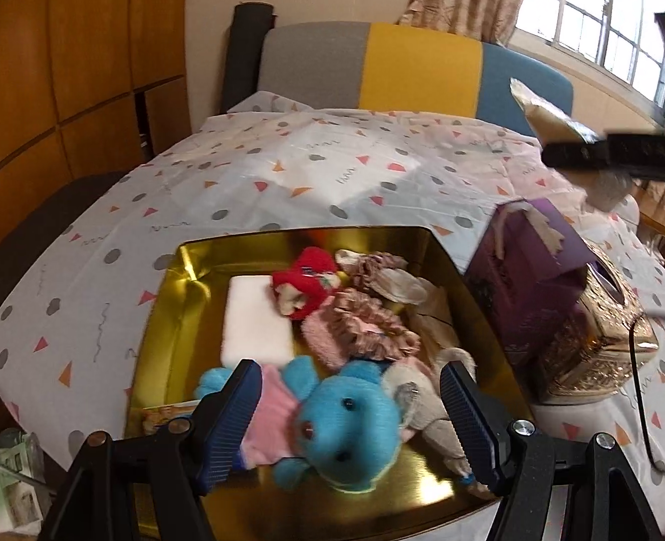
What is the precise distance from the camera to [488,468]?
62 millimetres

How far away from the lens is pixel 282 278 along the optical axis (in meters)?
0.26

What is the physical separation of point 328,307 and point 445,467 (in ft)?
0.52

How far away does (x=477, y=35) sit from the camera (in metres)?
0.81

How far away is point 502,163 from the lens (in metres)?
0.65

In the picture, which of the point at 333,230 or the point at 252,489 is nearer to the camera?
the point at 252,489

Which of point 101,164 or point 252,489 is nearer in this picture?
point 252,489

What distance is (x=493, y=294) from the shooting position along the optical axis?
0.24m

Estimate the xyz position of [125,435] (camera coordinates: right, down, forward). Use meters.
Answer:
(-0.141, 0.107, 0.148)

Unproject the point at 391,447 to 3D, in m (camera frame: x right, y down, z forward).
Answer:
(0.035, 0.107, 0.162)

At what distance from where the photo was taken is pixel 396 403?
0.616 ft

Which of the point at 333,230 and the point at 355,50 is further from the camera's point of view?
the point at 355,50

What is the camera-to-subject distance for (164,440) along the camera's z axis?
66 millimetres

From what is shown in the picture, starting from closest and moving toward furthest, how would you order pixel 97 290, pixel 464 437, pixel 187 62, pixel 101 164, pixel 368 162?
pixel 464 437, pixel 97 290, pixel 368 162, pixel 101 164, pixel 187 62

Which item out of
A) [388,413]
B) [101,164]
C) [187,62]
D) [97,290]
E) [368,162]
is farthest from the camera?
[187,62]

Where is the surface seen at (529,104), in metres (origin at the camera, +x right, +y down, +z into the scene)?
(0.139, -0.122, 0.163)

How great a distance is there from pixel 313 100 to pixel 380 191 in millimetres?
643

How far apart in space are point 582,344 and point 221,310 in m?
0.34

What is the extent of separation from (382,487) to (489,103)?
107.9cm

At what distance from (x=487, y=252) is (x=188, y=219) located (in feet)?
1.35

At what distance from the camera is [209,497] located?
166 millimetres

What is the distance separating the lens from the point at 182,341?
0.888 feet

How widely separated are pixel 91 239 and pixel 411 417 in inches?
21.31
